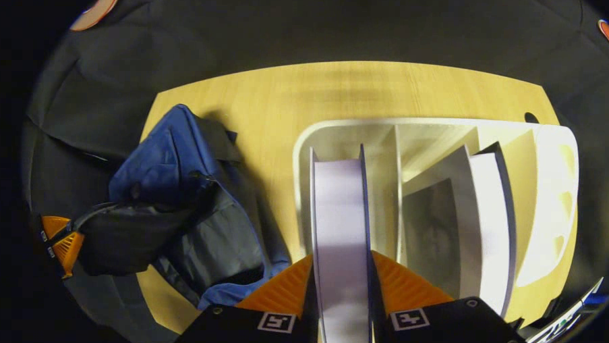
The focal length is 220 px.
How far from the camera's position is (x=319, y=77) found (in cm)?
41.3

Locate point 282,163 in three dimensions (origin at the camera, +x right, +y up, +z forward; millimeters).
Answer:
(-42, 16, 400)

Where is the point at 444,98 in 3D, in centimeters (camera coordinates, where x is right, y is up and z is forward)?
(27.4, 16.9, 34.3)

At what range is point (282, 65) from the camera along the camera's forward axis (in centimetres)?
42.8

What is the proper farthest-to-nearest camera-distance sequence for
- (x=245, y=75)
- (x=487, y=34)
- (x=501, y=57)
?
(x=245, y=75), (x=501, y=57), (x=487, y=34)

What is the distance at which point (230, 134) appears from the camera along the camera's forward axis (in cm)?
41.7

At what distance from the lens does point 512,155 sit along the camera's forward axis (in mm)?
163

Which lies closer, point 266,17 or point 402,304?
point 402,304

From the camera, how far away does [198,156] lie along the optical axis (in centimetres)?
30.8

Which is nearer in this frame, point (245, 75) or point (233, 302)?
point (233, 302)

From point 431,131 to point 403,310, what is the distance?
17.8 centimetres

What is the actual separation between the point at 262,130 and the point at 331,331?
0.391 m

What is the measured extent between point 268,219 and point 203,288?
0.693 feet

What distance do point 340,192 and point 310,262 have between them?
58 mm

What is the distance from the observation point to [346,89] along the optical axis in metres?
0.394

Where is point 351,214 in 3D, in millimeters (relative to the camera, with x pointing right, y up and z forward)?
(30, -32, 135)

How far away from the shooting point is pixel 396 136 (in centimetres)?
17.7

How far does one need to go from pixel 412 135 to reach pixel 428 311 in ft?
0.591

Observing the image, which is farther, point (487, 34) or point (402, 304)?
point (487, 34)

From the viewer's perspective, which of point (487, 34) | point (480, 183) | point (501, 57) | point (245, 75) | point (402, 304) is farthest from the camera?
point (245, 75)

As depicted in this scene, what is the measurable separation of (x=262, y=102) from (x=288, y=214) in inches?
10.50

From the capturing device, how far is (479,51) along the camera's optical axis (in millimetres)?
238

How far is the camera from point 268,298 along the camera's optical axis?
9.0 cm
